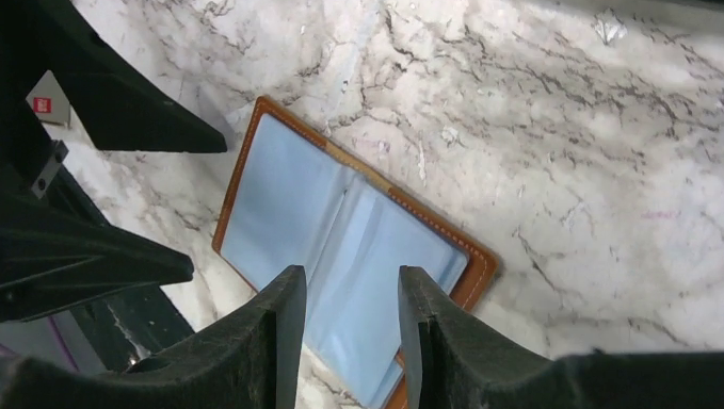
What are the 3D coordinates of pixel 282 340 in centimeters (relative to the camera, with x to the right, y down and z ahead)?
(-1.8, 3.1, 10.5)

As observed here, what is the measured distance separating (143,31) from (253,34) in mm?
115

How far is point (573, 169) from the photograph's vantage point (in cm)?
16.5

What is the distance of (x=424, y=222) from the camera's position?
194mm

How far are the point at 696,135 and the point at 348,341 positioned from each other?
16.3 cm

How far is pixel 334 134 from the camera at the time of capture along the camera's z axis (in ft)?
0.76

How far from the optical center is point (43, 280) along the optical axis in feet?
0.65

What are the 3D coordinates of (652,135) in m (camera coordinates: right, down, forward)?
(0.095, -0.023, 0.149)

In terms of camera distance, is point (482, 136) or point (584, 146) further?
point (482, 136)

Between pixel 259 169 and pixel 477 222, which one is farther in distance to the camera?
pixel 259 169

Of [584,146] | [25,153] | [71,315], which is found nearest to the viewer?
[584,146]

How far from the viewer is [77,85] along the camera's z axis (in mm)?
237

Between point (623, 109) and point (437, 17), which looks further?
point (437, 17)

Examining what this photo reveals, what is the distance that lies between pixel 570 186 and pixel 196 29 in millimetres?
239

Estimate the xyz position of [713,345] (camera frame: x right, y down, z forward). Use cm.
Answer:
(11.4, 4.6, 14.3)

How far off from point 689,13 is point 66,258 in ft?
0.79

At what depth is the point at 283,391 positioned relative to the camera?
10.8cm

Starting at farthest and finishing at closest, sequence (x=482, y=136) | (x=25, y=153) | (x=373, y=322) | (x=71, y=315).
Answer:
(x=71, y=315) > (x=25, y=153) > (x=373, y=322) > (x=482, y=136)

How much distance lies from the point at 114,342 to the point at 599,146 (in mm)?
404

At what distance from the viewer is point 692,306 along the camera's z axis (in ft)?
0.48

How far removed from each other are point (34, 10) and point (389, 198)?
0.18 meters

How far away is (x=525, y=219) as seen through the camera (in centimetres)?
17.7

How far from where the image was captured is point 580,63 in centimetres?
16.0
